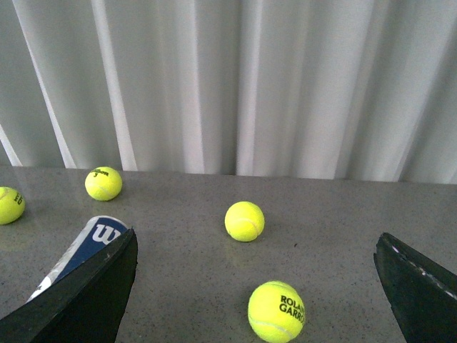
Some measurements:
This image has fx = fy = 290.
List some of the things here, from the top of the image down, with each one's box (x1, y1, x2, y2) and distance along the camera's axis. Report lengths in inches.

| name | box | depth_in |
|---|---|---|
| yellow tennis ball | [85, 166, 122, 201] | 21.9 |
| yellow tennis ball | [0, 187, 25, 224] | 20.0 |
| yellow tennis ball | [225, 202, 265, 242] | 18.3 |
| yellow tennis ball | [248, 281, 306, 343] | 12.2 |

